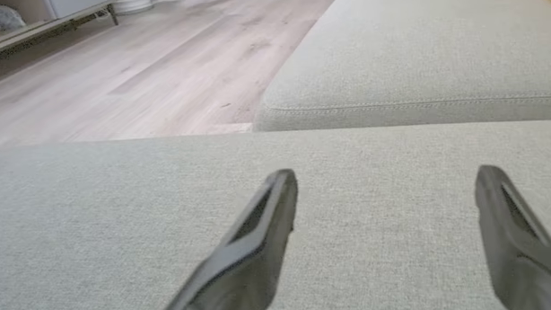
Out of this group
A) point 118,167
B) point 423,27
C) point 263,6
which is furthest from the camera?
point 263,6

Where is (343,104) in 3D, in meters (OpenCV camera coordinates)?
(0.095, -0.071, 0.626)

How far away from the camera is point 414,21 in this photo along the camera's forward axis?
0.78 metres

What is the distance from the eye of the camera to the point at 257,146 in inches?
18.98

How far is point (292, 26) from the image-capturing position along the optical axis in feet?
7.95

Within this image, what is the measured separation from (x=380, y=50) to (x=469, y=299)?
1.736ft

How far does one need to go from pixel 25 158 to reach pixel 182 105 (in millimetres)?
1117

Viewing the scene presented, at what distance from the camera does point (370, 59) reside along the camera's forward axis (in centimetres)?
68.0

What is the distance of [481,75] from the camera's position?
0.57 metres

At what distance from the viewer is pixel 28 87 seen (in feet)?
7.48

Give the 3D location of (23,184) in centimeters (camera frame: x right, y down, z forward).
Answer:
(-25.0, 3.0, 51.5)

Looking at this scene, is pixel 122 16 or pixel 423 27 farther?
pixel 122 16

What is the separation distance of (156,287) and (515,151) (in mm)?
302

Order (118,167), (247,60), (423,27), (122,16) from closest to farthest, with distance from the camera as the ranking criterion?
(118,167), (423,27), (247,60), (122,16)

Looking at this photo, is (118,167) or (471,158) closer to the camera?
(471,158)

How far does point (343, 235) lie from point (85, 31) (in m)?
3.27

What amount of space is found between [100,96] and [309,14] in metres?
1.22

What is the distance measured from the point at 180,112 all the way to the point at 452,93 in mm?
1206

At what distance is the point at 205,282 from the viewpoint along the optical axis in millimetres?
81

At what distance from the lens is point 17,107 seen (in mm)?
2043

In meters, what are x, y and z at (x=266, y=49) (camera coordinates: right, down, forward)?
(-0.035, -0.488, 2.111)

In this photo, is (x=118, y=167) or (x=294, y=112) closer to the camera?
(x=118, y=167)

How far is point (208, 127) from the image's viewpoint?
1479 mm
